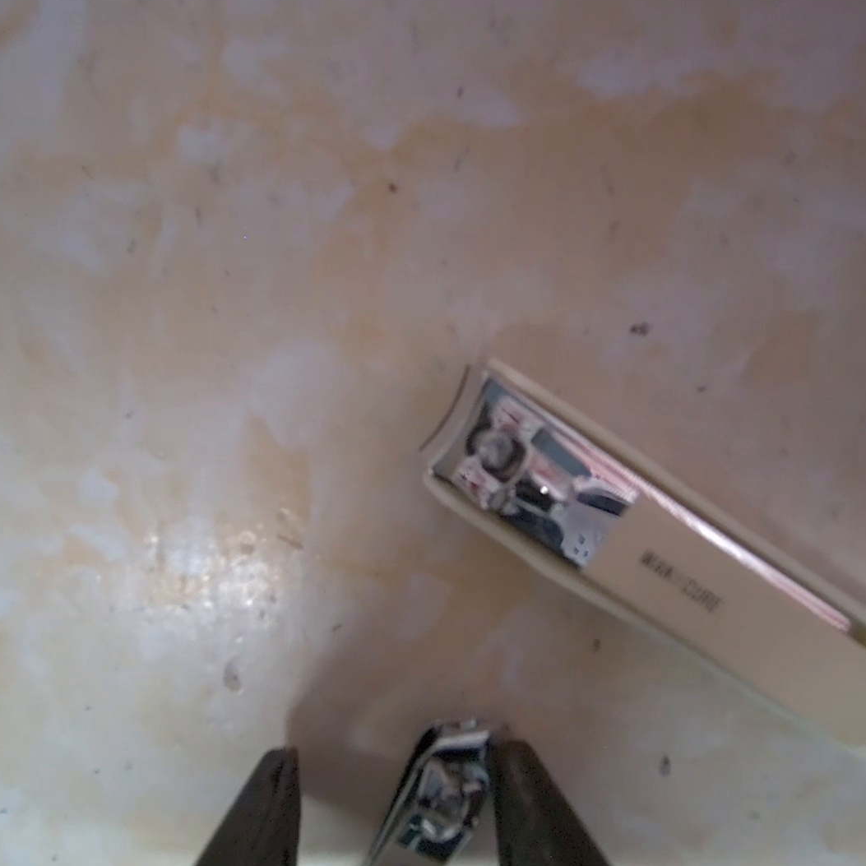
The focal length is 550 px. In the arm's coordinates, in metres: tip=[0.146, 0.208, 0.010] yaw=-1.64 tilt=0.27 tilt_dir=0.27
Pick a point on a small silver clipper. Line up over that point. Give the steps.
Small silver clipper: pixel (429, 822)
Going straight down, the gripper lands at: (386, 788)
Offset right in the picture ≈ 0.008 m
Offset up in the picture ≈ -0.002 m
Picture right, in the arm's axes = (cos(yaw), sin(yaw)) = (cos(-1.64), sin(-1.64)) = (-0.069, -0.998)
Picture up, in the arm's axes = (-sin(yaw), cos(yaw)) = (0.998, -0.069)
Move = offset right × picture right + offset up × picture up = 0.008 × (-0.069, -0.998) + (-0.002) × (0.998, -0.069) = (-0.003, -0.008) m
Target = tip + move = (0.146, 0.208) + (-0.003, -0.008) = (0.143, 0.200) m
Distance to move = √((-0.003)² + (-0.008)²) = 0.009 m
Lined up to begin with (within 0.02 m)? 0.009 < 0.02, so yes
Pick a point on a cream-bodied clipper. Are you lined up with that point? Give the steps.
Cream-bodied clipper: pixel (696, 558)
Going straight down, the gripper lands at: (386, 788)
Offset right in the picture ≈ 0.042 m
Offset up in the picture ≈ 0.045 m
Picture right, in the arm's axes = (cos(yaw), sin(yaw)) = (cos(-1.64), sin(-1.64)) = (-0.069, -0.998)
Picture up, in the arm's axes = (-sin(yaw), cos(yaw)) = (0.998, -0.069)
Move = offset right × picture right + offset up × picture up = 0.042 × (-0.069, -0.998) + 0.045 × (0.998, -0.069) = (0.042, -0.045) m
Target = tip + move = (0.146, 0.208) + (0.042, -0.045) = (0.188, 0.163) m
Distance to move = √(0.042² + (-0.045)²) = 0.062 m
Lined up (within 0.02 m)? 0.062 ≥ 0.02, so no
